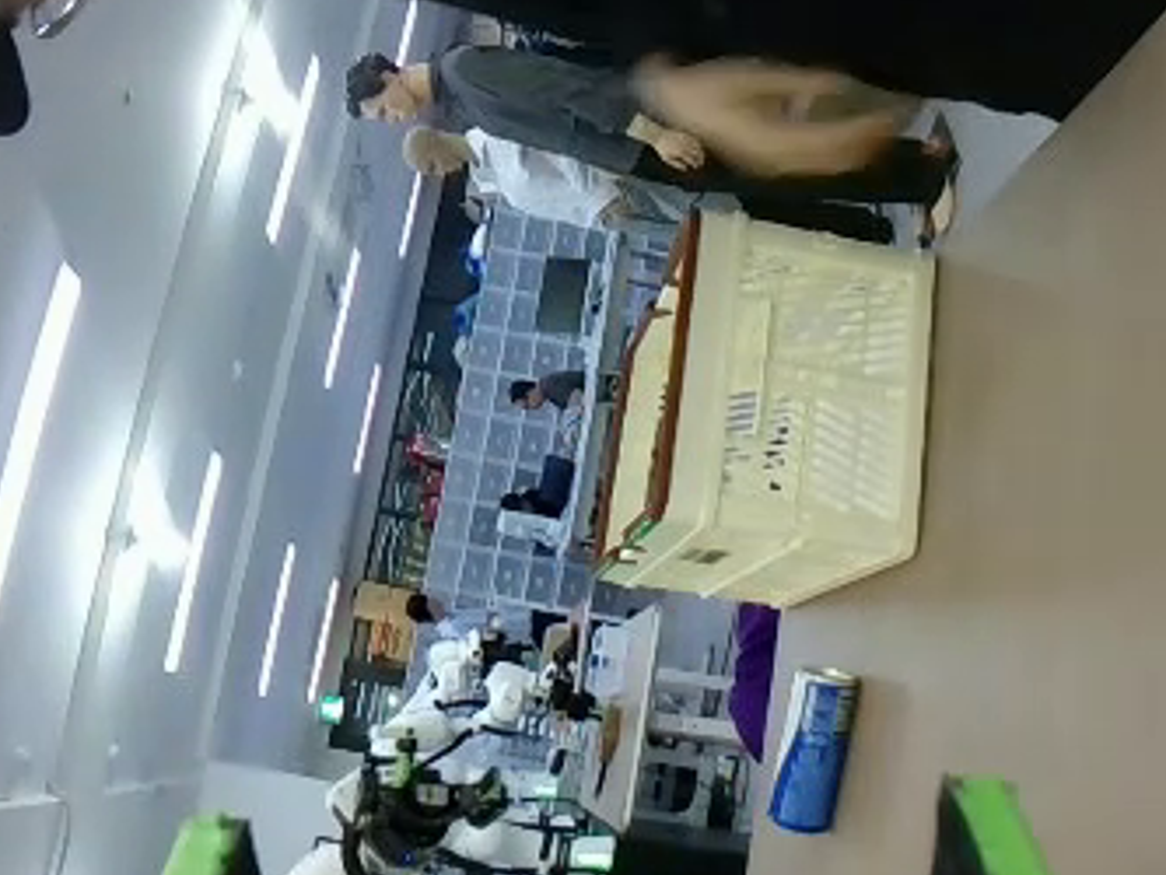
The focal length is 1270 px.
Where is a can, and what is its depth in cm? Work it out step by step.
Pixel: (817, 754)
Endpoints: (798, 830), (830, 668)
Apparent size = sqrt((830 - 798)^2 + (830 - 668)^2) = 165 px
Actual size ≈ 12.9 cm
Depth = focal length * actual size / apparent size = 1270 * 12.9 / 165 = 99.3 cm
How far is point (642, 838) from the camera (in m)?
2.77
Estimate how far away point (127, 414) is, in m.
3.74
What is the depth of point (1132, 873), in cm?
48.9
